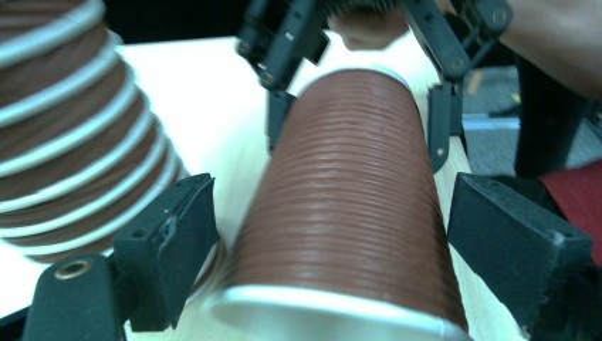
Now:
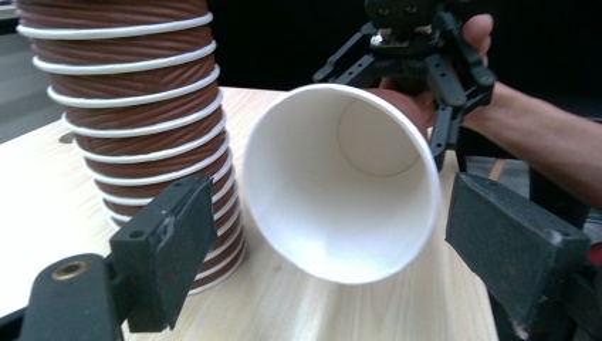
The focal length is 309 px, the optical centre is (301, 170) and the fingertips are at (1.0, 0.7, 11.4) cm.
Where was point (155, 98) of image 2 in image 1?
[35, 109]
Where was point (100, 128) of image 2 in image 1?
out of view
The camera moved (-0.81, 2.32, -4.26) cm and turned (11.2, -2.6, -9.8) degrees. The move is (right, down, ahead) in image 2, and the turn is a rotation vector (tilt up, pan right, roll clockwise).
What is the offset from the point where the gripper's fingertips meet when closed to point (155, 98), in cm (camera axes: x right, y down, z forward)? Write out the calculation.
Match in image 1: (35, 109)
Lens distortion: small
Corrected for the turn = (35, 109) rotated by (-11.2, 2.6, 9.8) degrees = (74, 131)
Parallax in x = 74 - 155 = -81 px
Pixels from centre = 74 - 301 = -227 px
Depth = (focal length * move right - pixels from centre * move ahead) / parallax = (309 * (-0.81) - (-227) * (-4.26)) / (-81) = (-250.29 - 967.02) / (-81) = -1217.31 / (-81) = 15.0 cm
Right of the camera = (x - centre x) * depth / focal length = (155 - 301) * 15.0 / 309 = -7.1 cm
Down from the camera = (y - centre y) * depth / focal length = (98 - 170) * 15.0 / 309 = -3.5 cm
From the fingertips = (right, down, depth) - fingertips = (-7.1, -3.5, 15.0) - (1.0, 0.7, 11.4) = (-8.1, -4.2, 3.6) cm
Would closing now pinch that exact spot? no
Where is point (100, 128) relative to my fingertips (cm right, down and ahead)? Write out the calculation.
Match in image 1: out of view, so can't triangulate
Depth: about 15.1 cm
Right of the camera = (x - centre x) * depth / focal length = (100 - 301) * 15.1 / 309 = -9.8 cm
Down from the camera = (y - centre y) * depth / focal length = (128 - 170) * 15.1 / 309 = -2.1 cm
From the fingertips = (right, down, depth) - fingertips = (-9.8, -2.1, 15.1) - (1.0, 0.7, 11.4) = (-10.8, -2.8, 3.7) cm
Would closing now pinch that exact spot? no
